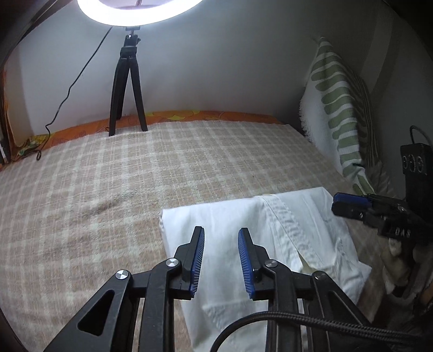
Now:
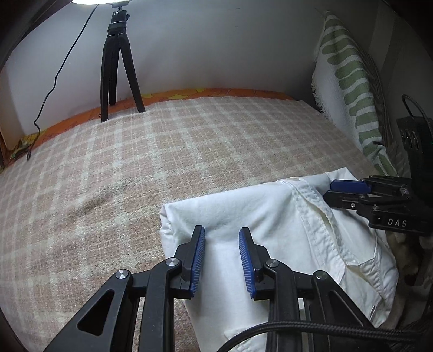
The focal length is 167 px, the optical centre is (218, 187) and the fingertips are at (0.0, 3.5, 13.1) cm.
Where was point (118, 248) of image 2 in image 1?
[126, 241]
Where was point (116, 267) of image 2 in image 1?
[124, 255]
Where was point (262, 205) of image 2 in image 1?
[239, 216]
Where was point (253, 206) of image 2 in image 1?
[232, 217]
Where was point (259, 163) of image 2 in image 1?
[239, 183]
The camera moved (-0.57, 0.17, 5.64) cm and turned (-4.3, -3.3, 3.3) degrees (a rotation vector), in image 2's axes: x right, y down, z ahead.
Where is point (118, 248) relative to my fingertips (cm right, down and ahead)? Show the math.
Same point in image 1: (126, 241)
Lens distortion: too large to triangulate
Depth ≈ 12.6 cm
Right of the camera ≈ -9.2 cm
Down from the camera ≈ 5.6 cm
Offset = (right, down, depth) − fingertips = (-9.2, 5.6, 12.6) − (0.0, 3.5, 13.1) = (-9.2, 2.1, -0.5) cm
Would closing now pinch that exact spot? no
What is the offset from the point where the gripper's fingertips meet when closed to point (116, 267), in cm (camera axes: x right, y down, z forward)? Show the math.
Same point in image 1: (124, 255)
Lens distortion: too large to triangulate
Depth ≈ 11.5 cm
Right of the camera ≈ -9.0 cm
Down from the camera ≈ 7.0 cm
Offset = (right, down, depth) − fingertips = (-9.0, 7.0, 11.5) − (0.0, 3.5, 13.1) = (-9.0, 3.5, -1.6) cm
Would closing now pinch that exact spot? no
